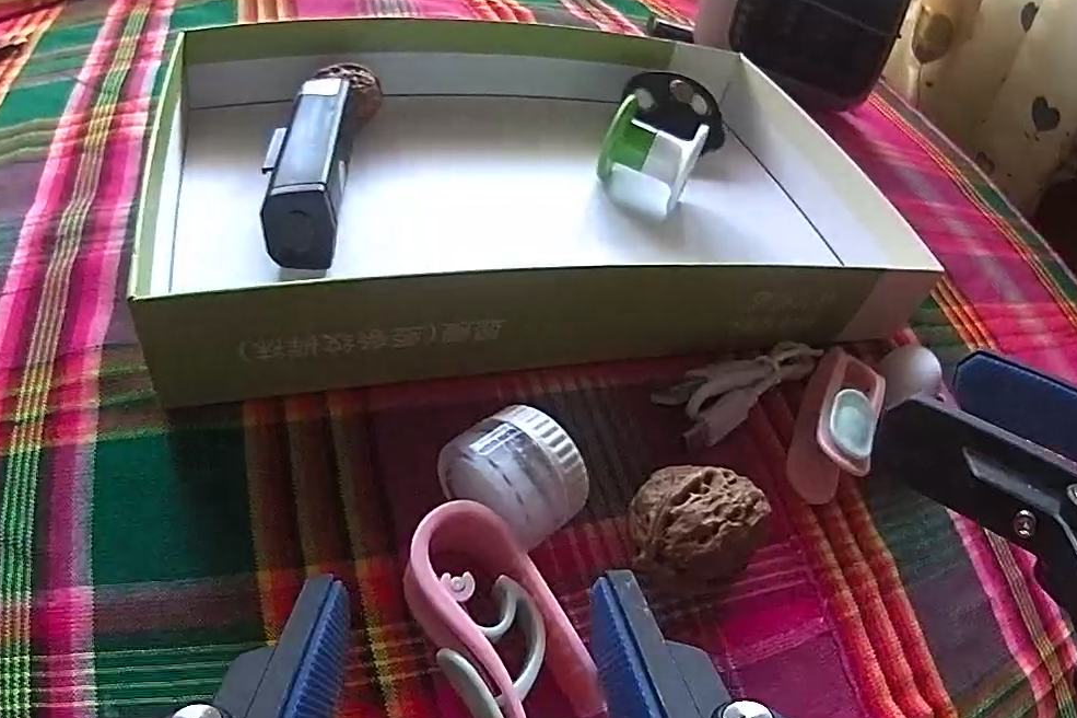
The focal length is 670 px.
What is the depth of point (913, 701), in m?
0.132
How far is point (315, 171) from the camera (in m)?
0.164
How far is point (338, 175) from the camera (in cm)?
17.8
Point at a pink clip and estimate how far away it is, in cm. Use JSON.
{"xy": [495, 638], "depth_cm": 11.9}
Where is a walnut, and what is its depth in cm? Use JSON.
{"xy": [698, 518], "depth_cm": 12.5}
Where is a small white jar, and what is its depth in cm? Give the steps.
Position in the image: (517, 458)
Edge pixels: (476, 424), (556, 530)
Apparent span = √((556 − 476)² + (530 − 424)²) = 133 px
Real span ≈ 2.6 cm
Distance from the camera = focal length × real span / apparent span = 670 × 2.6 / 133 = 13.1 cm
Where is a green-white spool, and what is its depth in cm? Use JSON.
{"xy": [651, 157], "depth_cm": 21.0}
